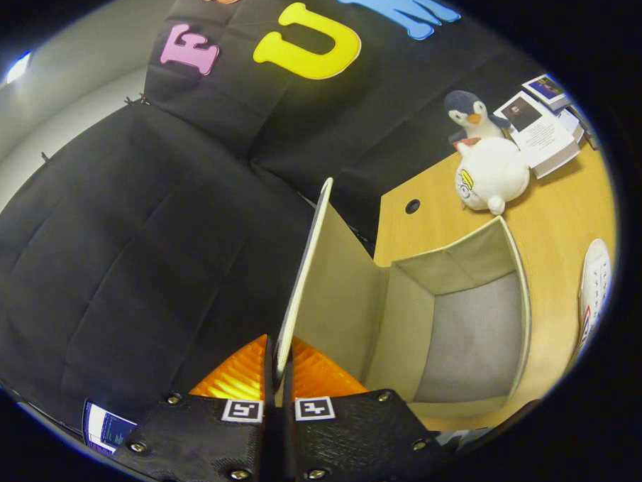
the spot at (168, 287) camera depth (cm)	58.7
the spot at (400, 313) camera range (cm)	32.3
deeper object, the spot at (399, 374) vs the spot at (148, 245)	spot at (148, 245)
camera range to the spot at (137, 214) (cm)	60.2
distance between the spot at (364, 86) and the spot at (400, 313) (cm)	74.3
camera-to-spot at (432, 96) distance (cm)	53.9
3D dist the spot at (399, 374) to the spot at (168, 287) (cm)	66.6
